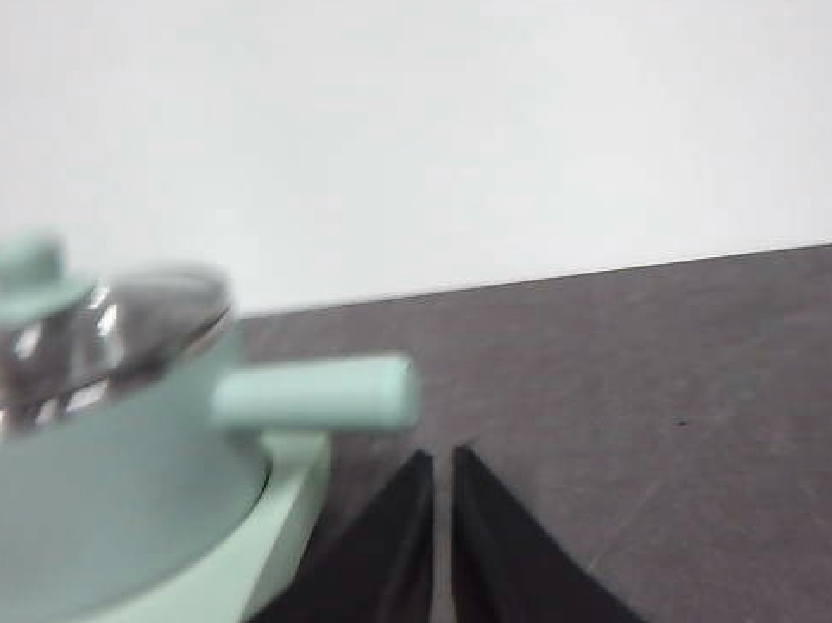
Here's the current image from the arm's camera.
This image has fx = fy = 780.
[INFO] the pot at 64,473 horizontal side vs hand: left
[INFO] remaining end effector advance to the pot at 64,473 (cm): 13.9
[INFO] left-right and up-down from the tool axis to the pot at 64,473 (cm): 13.8 to the left, then 9.5 down
